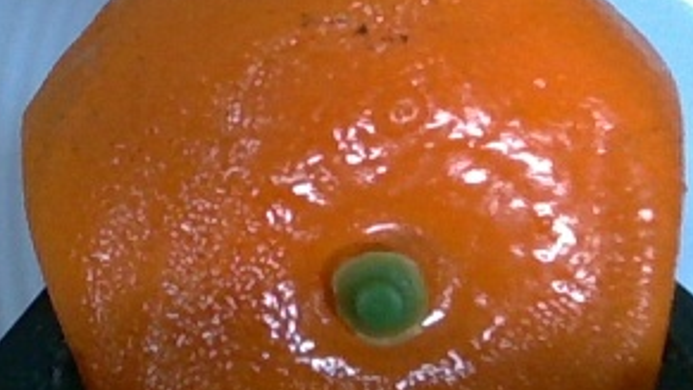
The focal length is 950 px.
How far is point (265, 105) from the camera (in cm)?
7.5
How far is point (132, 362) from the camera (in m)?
0.077
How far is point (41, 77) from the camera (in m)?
0.151
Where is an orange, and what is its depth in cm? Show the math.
Position in the image: (367, 224)
Edge pixels: (33, 239), (681, 227)
Size in the image = √((681 - 33)² + (239 - 227)²) = 648 px
Actual size ≈ 5.4 cm
Depth = focal length · actual size / size in the image = 950 · 5.4 / 648 = 7.9 cm
